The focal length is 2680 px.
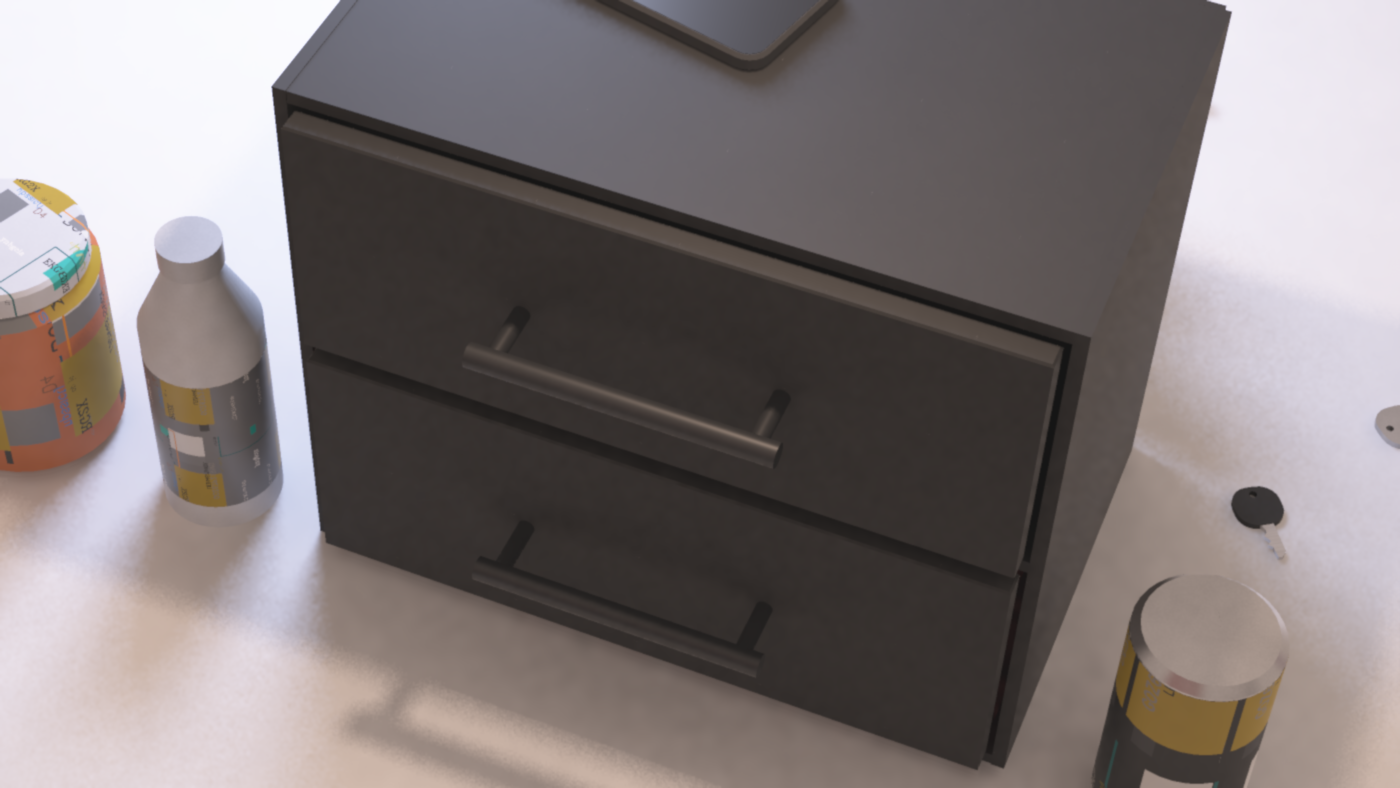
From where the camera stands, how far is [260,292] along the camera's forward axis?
1.391m

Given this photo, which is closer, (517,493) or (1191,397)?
(517,493)

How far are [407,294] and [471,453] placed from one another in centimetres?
9.2

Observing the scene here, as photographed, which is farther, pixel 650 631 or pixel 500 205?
pixel 650 631

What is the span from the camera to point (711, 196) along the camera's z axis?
104.5cm

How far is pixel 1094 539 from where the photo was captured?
128.8 cm

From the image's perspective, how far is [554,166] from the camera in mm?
1053

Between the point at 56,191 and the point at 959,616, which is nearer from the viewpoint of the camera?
the point at 959,616

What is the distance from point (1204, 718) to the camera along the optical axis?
1097mm

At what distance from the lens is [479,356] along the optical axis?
1074mm

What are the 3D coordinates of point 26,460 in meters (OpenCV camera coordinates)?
(-0.324, 0.032, 1.290)

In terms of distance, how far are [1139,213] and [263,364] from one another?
0.419 m

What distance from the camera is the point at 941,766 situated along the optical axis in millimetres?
1204

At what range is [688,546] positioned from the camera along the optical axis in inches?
45.75

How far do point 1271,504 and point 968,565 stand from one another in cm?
26.3

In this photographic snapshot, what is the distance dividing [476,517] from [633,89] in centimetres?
22.9

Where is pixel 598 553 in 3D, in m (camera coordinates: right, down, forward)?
(-0.045, 0.071, 1.191)

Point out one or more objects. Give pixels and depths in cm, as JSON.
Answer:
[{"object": "can", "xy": [1192, 686], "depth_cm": 108.9}]
